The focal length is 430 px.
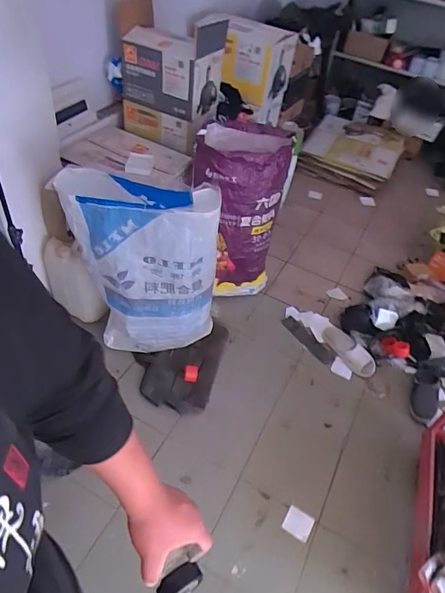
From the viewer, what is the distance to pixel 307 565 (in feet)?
4.529

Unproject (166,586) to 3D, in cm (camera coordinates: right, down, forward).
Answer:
(-8.0, 41.5, 61.5)

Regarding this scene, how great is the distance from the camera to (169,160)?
1.801 meters

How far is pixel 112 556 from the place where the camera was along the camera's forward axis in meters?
1.336

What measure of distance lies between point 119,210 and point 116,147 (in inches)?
26.51

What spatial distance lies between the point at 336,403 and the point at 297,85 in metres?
1.885

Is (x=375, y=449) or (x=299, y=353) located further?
(x=299, y=353)

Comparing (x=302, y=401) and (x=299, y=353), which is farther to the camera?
(x=299, y=353)

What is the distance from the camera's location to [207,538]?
62.6 cm

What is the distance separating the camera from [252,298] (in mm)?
2103

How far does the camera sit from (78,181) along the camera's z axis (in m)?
1.278

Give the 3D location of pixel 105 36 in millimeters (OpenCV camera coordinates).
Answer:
(-452, -1003, 1656)

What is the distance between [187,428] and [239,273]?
2.395ft

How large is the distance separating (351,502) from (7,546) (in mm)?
1488

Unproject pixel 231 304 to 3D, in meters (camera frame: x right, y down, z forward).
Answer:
(0.045, 0.037, 2.042)

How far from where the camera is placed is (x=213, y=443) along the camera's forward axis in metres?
1.606

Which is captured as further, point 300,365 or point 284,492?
point 300,365

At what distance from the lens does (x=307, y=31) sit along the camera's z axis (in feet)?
7.868

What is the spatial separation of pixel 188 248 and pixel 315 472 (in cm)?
94.0

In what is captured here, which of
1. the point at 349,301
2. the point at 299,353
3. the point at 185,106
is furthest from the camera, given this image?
the point at 349,301

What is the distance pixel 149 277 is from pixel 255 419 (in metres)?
0.708

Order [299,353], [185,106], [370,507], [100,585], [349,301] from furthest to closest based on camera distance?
[349,301] → [299,353] → [185,106] → [370,507] → [100,585]

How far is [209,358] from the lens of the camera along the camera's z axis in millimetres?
1833
